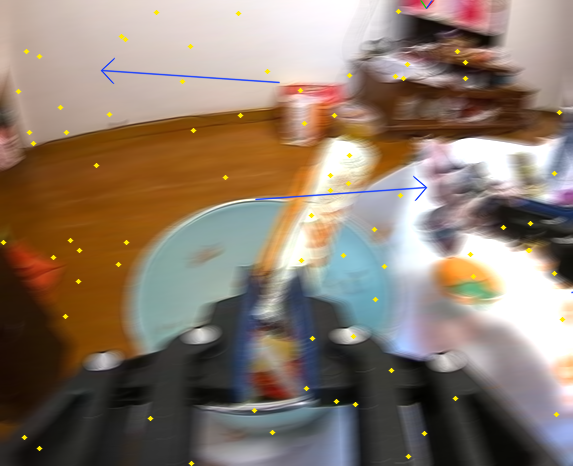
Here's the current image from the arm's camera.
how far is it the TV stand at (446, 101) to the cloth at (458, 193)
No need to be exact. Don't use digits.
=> one thousand nine hundred sixty-two millimetres
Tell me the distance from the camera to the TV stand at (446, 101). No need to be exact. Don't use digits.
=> one thousand six hundred ninety-four millimetres
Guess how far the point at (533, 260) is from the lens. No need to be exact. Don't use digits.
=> two hundred fifty-one millimetres
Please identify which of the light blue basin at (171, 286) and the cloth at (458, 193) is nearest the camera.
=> the cloth
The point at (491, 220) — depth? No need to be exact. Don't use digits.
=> one hundred seventy-two millimetres
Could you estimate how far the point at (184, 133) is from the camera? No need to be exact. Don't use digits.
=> one thousand eight hundred ten millimetres
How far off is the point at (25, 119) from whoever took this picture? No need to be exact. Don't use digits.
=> one thousand four hundred eighty-five millimetres
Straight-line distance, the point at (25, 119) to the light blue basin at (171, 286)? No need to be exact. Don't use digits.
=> two thousand one hundred seventy-eight millimetres
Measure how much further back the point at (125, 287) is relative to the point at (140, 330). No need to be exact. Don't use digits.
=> seven hundred forty-eight millimetres
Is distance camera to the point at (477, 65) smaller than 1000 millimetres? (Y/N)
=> N
